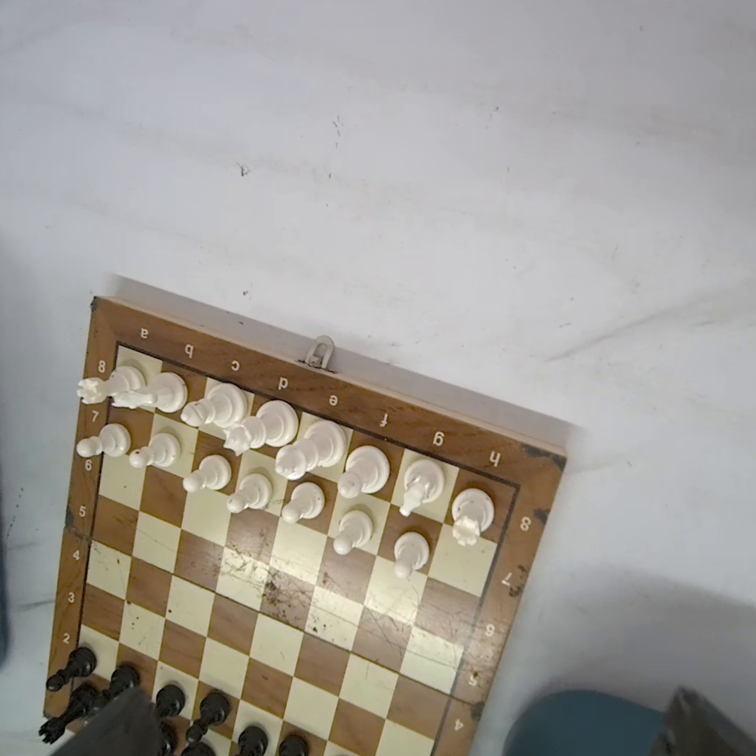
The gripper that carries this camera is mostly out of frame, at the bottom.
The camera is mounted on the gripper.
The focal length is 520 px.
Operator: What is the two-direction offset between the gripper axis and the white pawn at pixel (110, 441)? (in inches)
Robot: 5.7 inches left, 1.5 inches down.
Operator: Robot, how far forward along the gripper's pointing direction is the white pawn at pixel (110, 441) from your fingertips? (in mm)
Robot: About 170 millimetres.
